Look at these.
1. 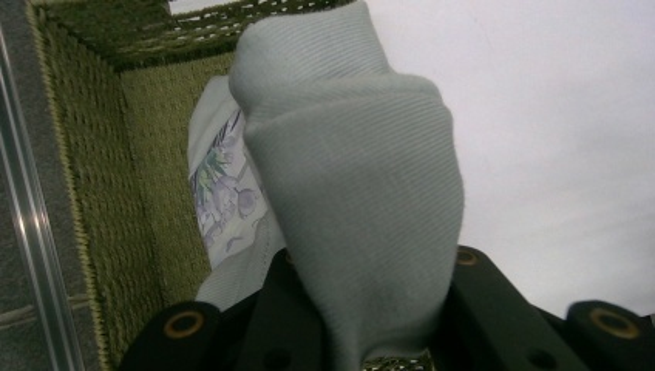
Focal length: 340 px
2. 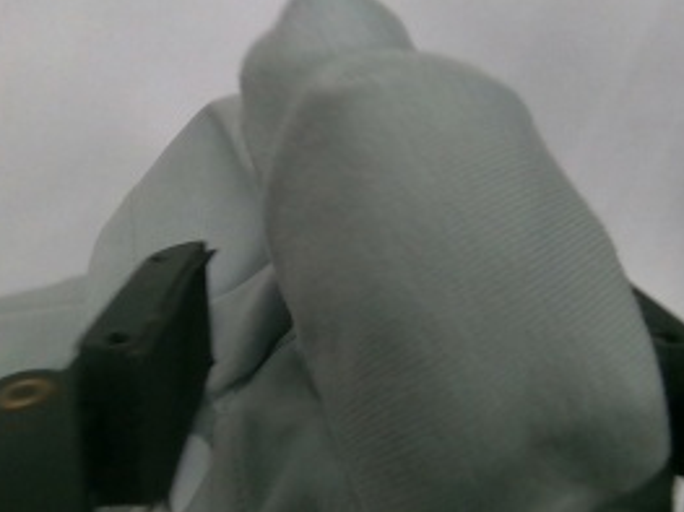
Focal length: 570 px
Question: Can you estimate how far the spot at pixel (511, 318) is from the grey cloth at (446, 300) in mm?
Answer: The spot at pixel (511, 318) lies at a distance from the grey cloth at (446, 300) of about 8 millimetres.

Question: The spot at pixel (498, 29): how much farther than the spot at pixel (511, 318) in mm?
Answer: The spot at pixel (498, 29) sits deeper in the scene than the spot at pixel (511, 318), by 166 millimetres.

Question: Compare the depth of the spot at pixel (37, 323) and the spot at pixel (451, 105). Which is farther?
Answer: Of the spot at pixel (37, 323) and the spot at pixel (451, 105), the one farther from the camera is the spot at pixel (37, 323).

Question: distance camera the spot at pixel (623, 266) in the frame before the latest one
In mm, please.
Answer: Looking through the camera, the spot at pixel (623, 266) in the frame before the latest one is about 410 millimetres away.

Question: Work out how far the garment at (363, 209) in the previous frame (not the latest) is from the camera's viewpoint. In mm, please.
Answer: By my estimate, the garment at (363, 209) in the previous frame (not the latest) is 63 millimetres from the camera.

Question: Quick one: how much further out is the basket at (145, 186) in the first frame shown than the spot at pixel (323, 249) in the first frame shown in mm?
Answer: The front-to-back separation from the spot at pixel (323, 249) in the first frame shown back to the basket at (145, 186) in the first frame shown is 308 millimetres.

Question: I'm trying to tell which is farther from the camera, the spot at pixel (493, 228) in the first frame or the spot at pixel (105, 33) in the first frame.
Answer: Between the spot at pixel (493, 228) in the first frame and the spot at pixel (105, 33) in the first frame, the one lying at greater depth is the spot at pixel (493, 228) in the first frame.

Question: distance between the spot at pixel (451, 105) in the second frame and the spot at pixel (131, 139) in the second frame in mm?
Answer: distance from the spot at pixel (451, 105) in the second frame to the spot at pixel (131, 139) in the second frame is roughly 144 millimetres

